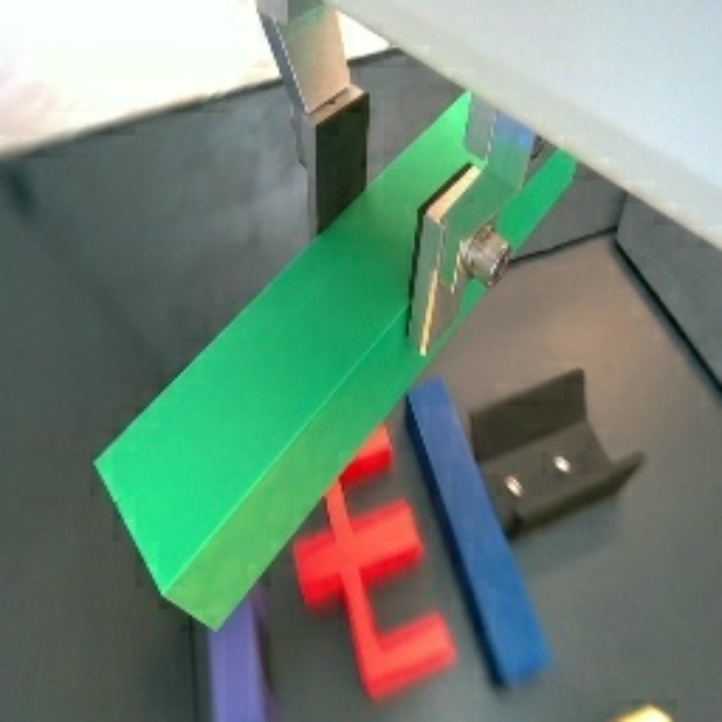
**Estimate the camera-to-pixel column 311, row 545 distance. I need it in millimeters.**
365

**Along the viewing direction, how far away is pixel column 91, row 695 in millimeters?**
287

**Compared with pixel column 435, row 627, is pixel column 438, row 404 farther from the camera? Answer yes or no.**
Yes.

